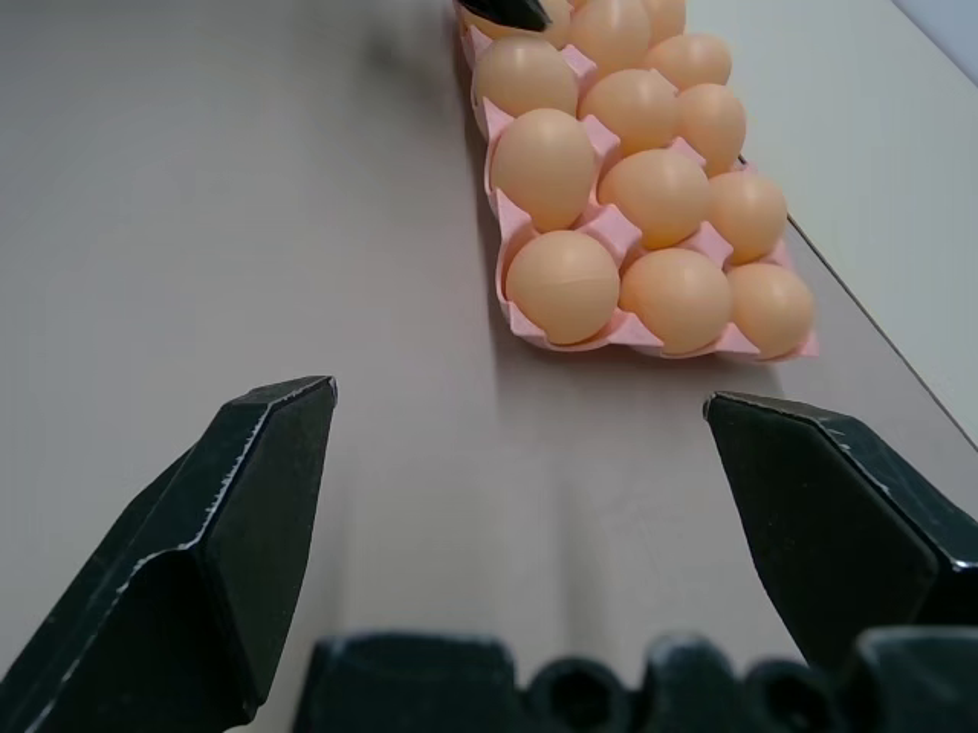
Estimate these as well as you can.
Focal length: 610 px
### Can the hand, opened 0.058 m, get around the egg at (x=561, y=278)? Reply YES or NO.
YES

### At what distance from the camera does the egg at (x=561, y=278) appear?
Estimated at 196 mm.

